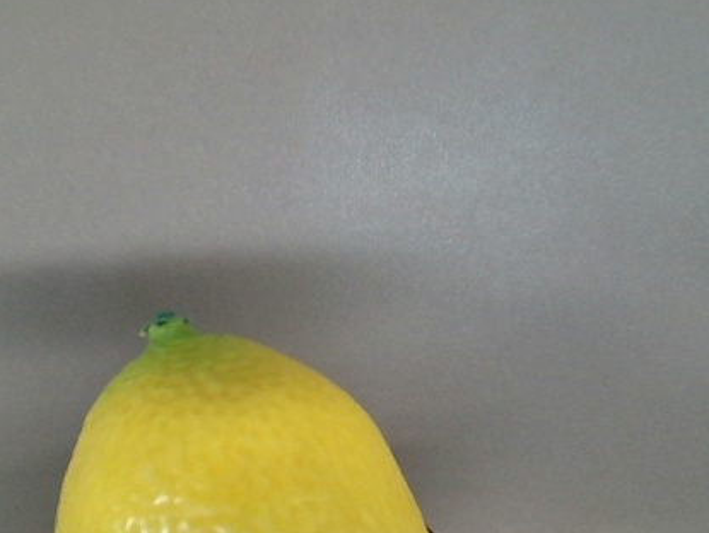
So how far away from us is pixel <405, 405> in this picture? Depth: 22.8cm.
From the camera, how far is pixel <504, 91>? Around 22.6cm.
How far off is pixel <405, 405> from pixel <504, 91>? About 11.1cm apart.
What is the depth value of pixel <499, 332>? 22.9cm, roughly.
